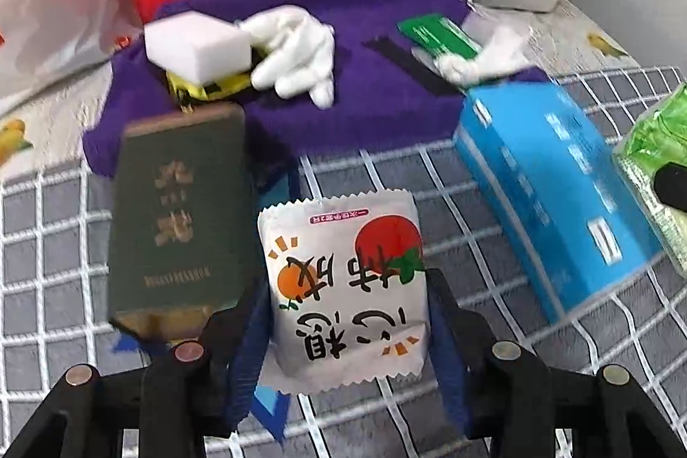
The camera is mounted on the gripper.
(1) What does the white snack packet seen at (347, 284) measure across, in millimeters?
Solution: ~44 mm
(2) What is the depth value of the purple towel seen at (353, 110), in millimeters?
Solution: ~252 mm
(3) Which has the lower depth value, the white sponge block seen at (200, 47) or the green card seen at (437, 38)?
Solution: the white sponge block
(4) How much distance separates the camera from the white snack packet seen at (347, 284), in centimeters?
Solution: ~11 cm
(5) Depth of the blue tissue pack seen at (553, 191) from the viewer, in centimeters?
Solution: ~20 cm
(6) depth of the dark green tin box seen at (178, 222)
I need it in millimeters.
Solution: ~167 mm
